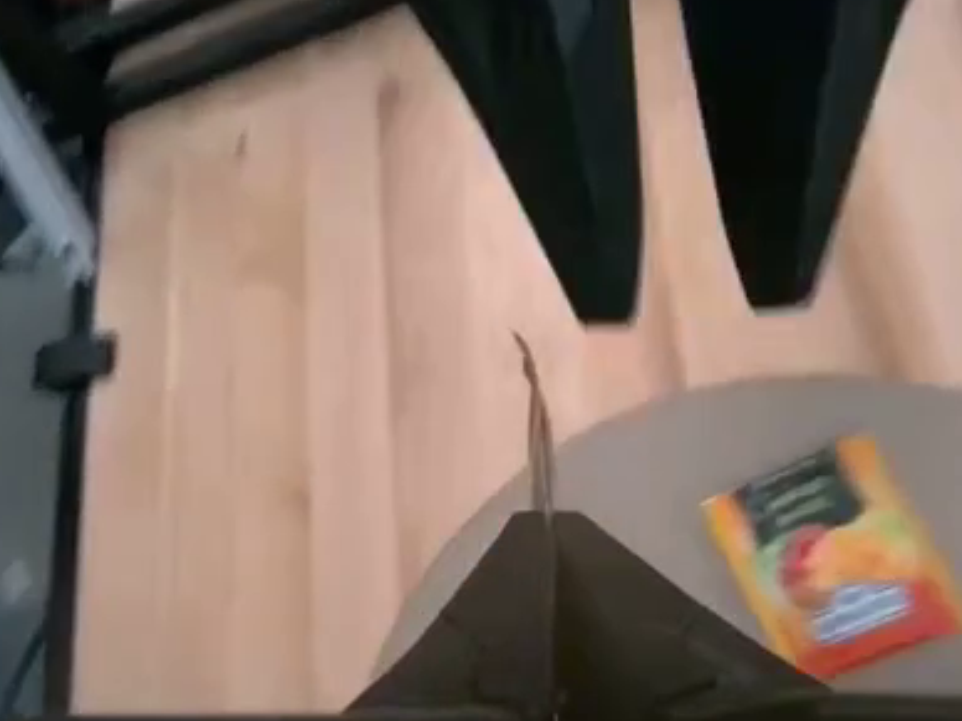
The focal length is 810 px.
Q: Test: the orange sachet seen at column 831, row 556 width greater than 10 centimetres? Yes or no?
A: no
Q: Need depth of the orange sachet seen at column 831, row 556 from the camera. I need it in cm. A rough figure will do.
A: 30 centimetres
